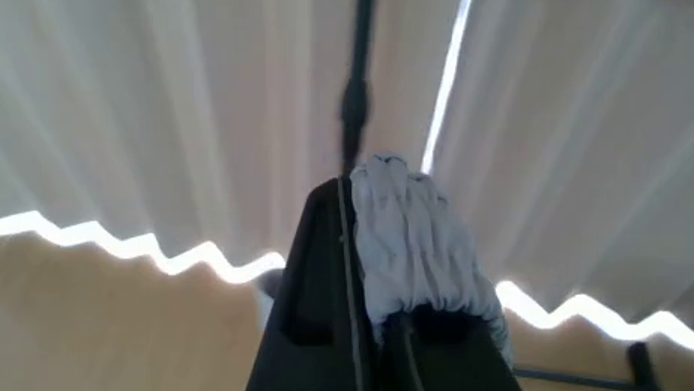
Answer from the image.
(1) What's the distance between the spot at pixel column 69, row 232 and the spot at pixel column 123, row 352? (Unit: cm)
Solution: ~37.7 centimeters
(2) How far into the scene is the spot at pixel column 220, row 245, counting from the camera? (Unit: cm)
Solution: ~123.3 centimeters
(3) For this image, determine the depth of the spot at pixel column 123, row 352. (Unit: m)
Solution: ~1.135 meters
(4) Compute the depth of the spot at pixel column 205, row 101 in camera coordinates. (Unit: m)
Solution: ~0.846 meters
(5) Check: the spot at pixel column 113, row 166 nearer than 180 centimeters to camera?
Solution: Yes
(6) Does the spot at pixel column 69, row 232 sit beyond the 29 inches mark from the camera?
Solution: Yes
